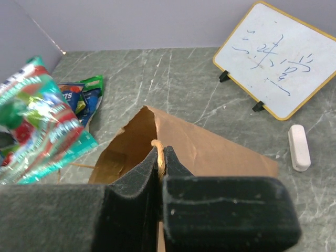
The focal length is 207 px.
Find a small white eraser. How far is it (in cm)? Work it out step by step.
Pixel: (299, 147)
Edge pixels: (295, 124), (302, 170)
Span in pixels = √((302 − 295)² + (170 − 124)²) = 47 px
Physical span ≈ 10.8 cm
Depth = focal length × physical span ÷ span in pixels = 207 × 10.8 ÷ 47 = 47.6 cm
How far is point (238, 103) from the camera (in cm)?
59.4
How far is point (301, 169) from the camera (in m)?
0.453
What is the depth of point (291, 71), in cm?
50.9
